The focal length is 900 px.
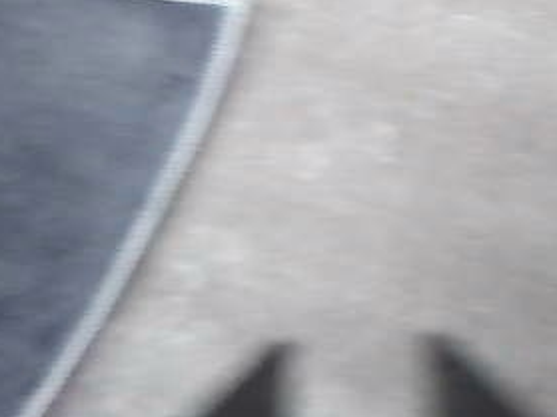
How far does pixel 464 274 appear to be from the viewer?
1.017ft

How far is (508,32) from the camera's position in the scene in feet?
1.13

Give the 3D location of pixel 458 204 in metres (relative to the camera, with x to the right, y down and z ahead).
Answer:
(0.065, -0.001, 0.321)

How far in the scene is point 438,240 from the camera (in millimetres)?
317

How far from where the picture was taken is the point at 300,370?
0.31 metres

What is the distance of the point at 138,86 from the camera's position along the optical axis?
0.37m

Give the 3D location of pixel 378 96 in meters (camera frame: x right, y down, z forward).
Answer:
(0.039, -0.043, 0.345)

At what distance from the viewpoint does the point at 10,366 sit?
335mm

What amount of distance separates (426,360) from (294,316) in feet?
0.16

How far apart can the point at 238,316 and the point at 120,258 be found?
0.170ft

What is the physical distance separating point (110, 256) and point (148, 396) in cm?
5.5

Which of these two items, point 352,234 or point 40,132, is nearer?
point 352,234

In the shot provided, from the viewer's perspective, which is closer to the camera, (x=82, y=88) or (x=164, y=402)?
(x=164, y=402)

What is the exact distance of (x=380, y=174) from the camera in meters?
0.33

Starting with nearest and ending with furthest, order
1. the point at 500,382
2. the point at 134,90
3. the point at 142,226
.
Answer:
1. the point at 500,382
2. the point at 142,226
3. the point at 134,90

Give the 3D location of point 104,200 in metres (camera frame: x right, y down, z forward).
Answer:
(-0.066, -0.003, 0.354)

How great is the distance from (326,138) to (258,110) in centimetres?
3.1

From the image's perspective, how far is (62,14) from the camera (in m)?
0.40

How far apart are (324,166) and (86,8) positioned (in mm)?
134

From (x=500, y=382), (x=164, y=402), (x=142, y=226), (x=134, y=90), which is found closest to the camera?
(x=500, y=382)

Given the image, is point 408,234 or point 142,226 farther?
point 142,226

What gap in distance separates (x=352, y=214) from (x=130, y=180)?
0.09m

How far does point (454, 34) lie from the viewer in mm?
349
